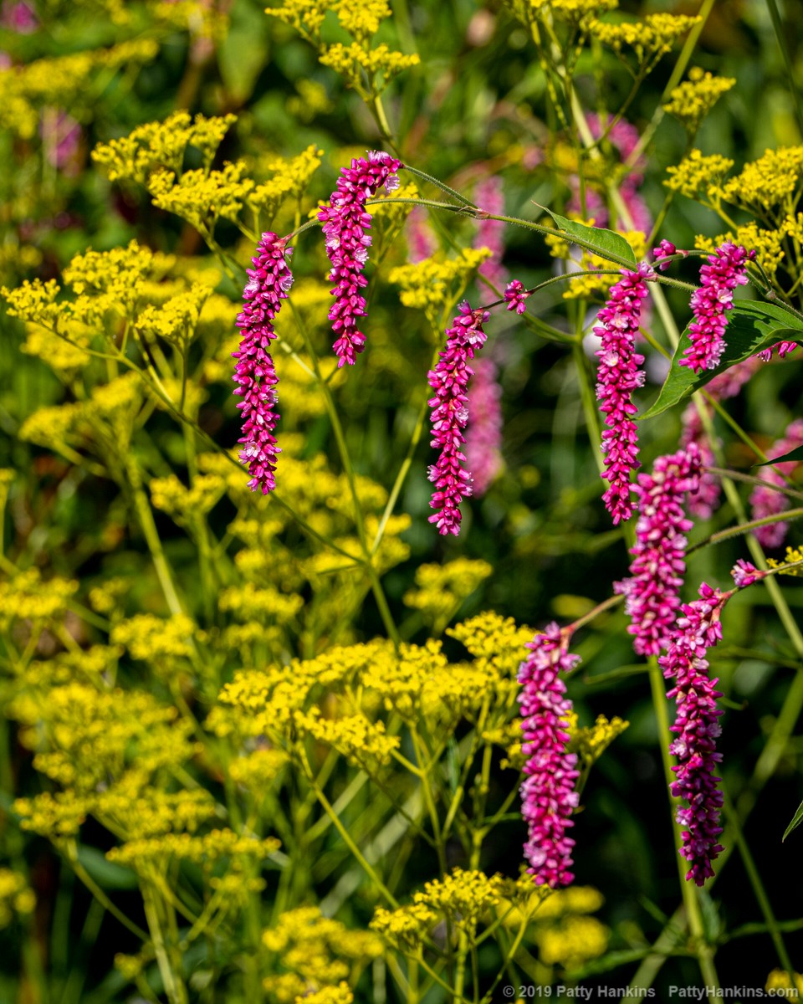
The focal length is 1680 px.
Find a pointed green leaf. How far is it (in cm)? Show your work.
Location: (595, 239)
Endpoints: (533, 204), (637, 261)
Apparent size = sqrt((637 - 533)**2 + (261 - 204)**2) = 119 px
Real size ~ 3.2 cm
Depth = focal length * real size / apparent size = 1680 * 3.2 / 119 = 45.2 cm
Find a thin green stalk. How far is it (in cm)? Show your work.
Location: (353, 487)
Endpoints: (290, 303), (396, 643)
Apparent size = sqrt((396 - 290)**2 + (643 - 303)**2) = 356 px
Real size ~ 11.7 cm
Depth = focal length * real size / apparent size = 1680 * 11.7 / 356 = 55.2 cm
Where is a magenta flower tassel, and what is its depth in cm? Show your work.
Location: (698, 729)
Endpoints: (698, 883), (701, 586)
Apparent size = sqrt((701 - 698)**2 + (883 - 586)**2) = 297 px
Real size ~ 7.9 cm
Depth = focal length * real size / apparent size = 1680 * 7.9 / 297 = 44.7 cm
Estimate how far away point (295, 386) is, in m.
0.765
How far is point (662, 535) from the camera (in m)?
0.427
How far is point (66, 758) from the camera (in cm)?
70.3
